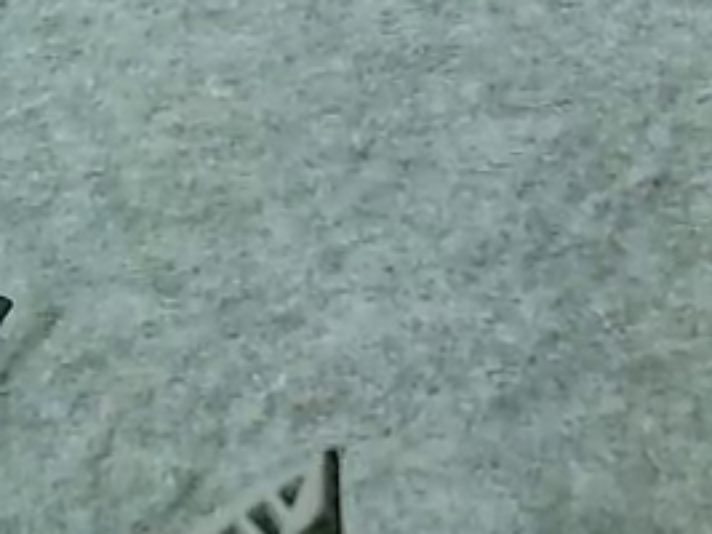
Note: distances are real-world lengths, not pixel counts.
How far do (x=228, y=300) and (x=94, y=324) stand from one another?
0.095 ft

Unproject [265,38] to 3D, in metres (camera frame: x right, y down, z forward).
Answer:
(-0.023, -0.059, 0.315)

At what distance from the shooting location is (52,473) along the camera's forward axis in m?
0.240

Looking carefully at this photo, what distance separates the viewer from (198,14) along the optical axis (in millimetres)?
328

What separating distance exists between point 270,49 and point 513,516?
150 millimetres

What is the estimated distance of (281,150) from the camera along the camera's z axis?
0.287 meters

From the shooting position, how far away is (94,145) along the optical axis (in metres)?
0.301

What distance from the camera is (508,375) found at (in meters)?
0.232

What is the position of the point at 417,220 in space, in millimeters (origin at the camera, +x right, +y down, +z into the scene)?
(13, -10, 263)

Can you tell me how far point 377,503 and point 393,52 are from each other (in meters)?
0.127

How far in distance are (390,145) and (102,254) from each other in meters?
0.070

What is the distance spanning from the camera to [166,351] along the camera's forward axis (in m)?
0.254

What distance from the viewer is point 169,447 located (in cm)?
23.8

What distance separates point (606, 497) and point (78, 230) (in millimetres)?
139

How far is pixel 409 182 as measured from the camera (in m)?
0.271

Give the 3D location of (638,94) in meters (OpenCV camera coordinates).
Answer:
(0.065, -0.040, 0.274)

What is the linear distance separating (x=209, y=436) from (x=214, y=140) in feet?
0.278

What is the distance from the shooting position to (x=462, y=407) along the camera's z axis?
0.229 m
